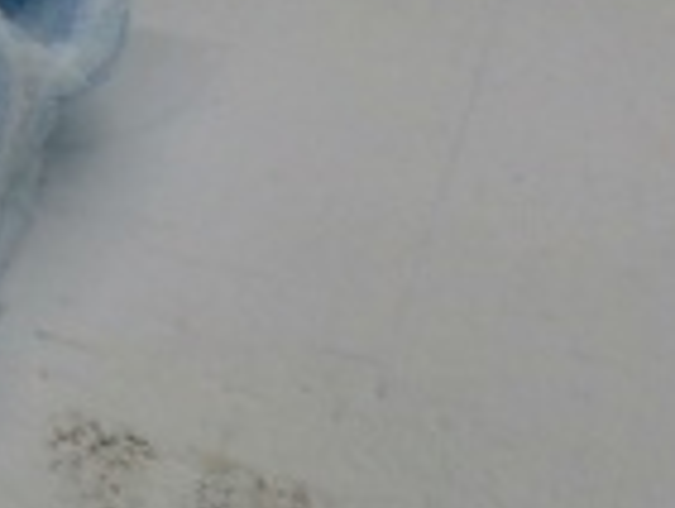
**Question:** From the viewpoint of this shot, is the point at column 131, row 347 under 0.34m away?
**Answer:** Yep.

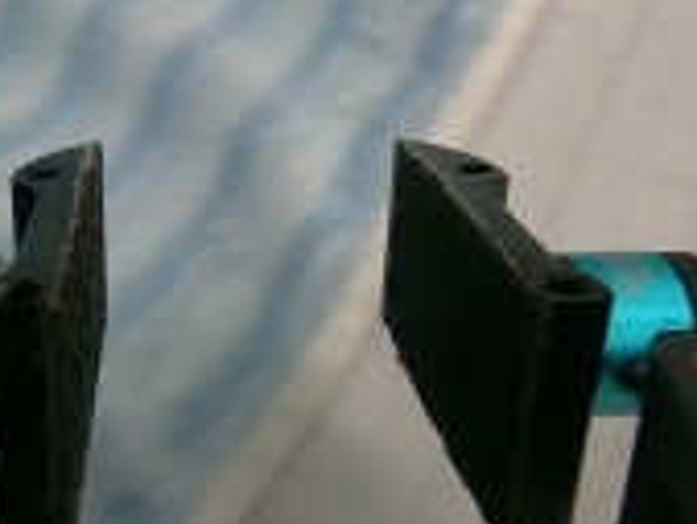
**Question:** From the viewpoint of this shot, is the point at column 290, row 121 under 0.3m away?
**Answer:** Yep.

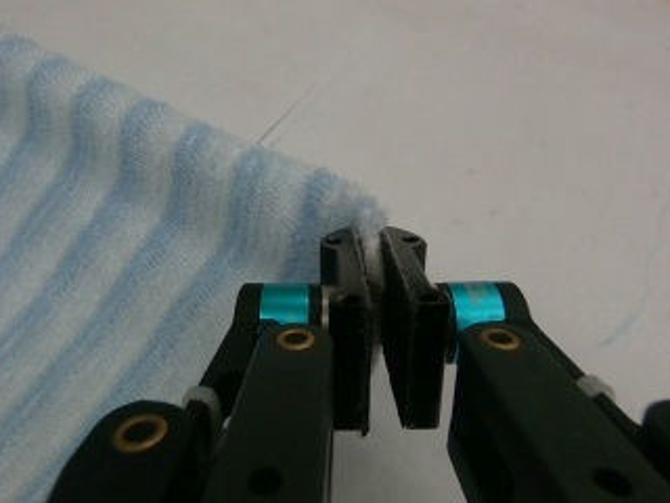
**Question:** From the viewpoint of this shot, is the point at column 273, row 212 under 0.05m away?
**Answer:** Nope.

